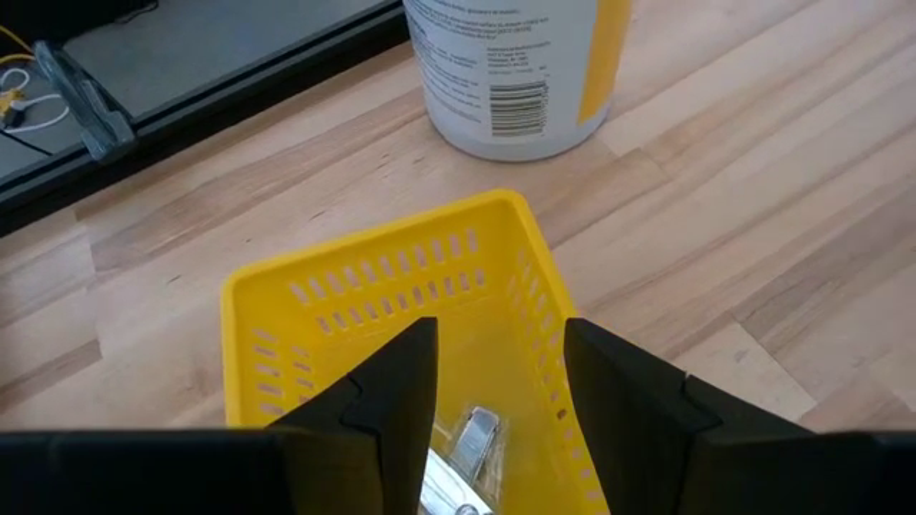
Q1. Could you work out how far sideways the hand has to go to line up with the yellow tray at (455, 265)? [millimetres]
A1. 13 millimetres left.

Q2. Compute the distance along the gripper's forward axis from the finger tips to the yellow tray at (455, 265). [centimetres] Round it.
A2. Approx. 8 centimetres.

